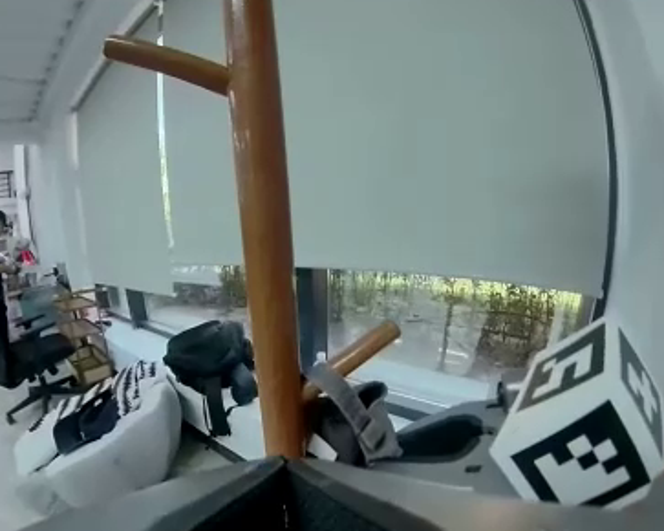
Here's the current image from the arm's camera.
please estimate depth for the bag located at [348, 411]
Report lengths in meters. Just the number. 0.185
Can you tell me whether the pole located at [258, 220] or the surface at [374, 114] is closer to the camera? pole located at [258, 220]
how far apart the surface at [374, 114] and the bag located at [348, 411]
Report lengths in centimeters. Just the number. 82.9
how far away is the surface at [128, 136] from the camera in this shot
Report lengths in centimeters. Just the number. 147.0
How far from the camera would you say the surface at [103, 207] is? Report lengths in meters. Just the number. 1.767
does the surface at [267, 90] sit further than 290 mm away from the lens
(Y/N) N
